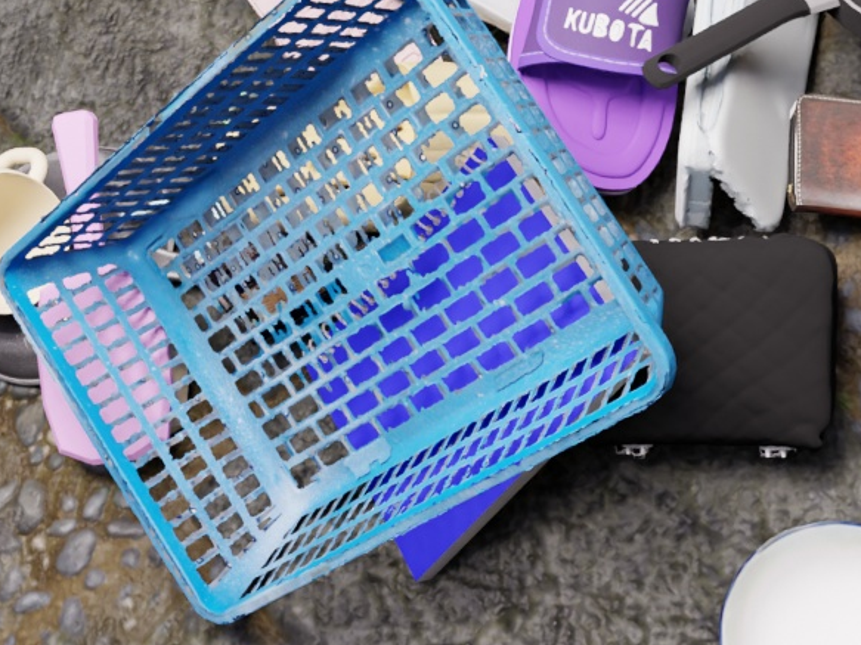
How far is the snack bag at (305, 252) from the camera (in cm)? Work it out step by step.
Opposite edges: (194, 276), (407, 276)
True size across the line of sight ≈ 14.0 cm
Size in the image = 407 − 194 = 213 px
Focal length ≈ 1360 px
Depth = focal length × true size / size in the image = 1360 × 14.0 / 213 = 89.4 cm
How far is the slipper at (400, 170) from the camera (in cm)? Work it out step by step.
Opposite edges: (236, 190), (530, 173)
True size across the line of sight ≈ 18.9 cm
Size in the image = √((530 − 236)² + (190 − 173)²) = 294 px
Depth = focal length × true size / size in the image = 1360 × 18.9 / 294 = 87.4 cm
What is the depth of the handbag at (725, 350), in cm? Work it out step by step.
Opposite edges: (599, 436), (825, 434)
True size across the line of sight ≈ 13.0 cm
Size in the image = √((825 − 599)² + (436 − 434)²) = 226 px
Depth = focal length × true size / size in the image = 1360 × 13.0 / 226 = 78.2 cm
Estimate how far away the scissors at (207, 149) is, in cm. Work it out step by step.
Opposite edges: (103, 242), (315, 76)
True size across the line of sight ≈ 18.9 cm
Size in the image = √((315 − 103)² + (242 − 76)²) = 269 px
Depth = focal length × true size / size in the image = 1360 × 18.9 / 269 = 95.6 cm
